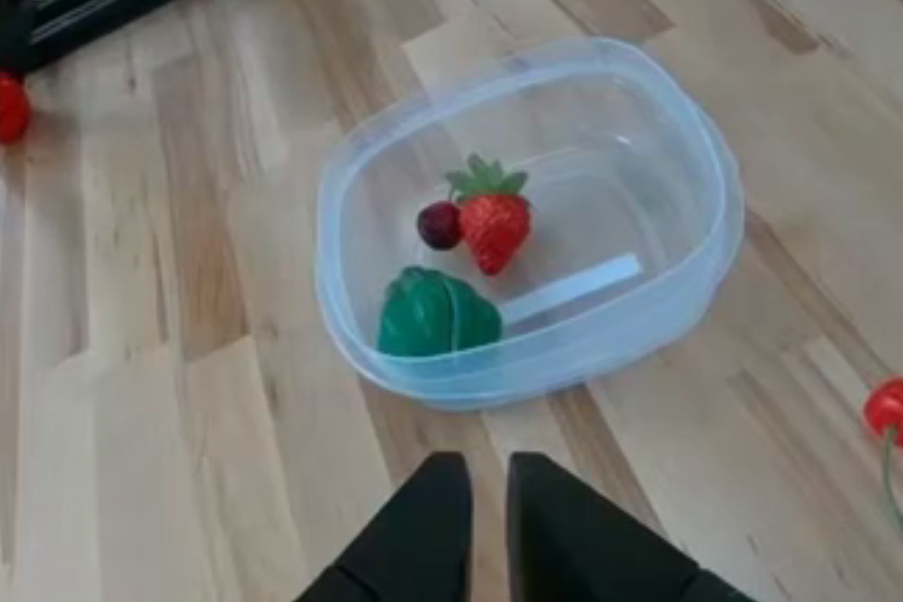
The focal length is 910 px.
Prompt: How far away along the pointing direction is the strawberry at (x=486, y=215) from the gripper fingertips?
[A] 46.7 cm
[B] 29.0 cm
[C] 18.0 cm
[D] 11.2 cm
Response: B

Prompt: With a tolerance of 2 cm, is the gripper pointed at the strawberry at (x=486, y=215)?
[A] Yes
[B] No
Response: B

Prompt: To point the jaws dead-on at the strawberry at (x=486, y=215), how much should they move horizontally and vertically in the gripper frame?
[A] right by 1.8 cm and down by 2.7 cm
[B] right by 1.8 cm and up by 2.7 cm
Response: A

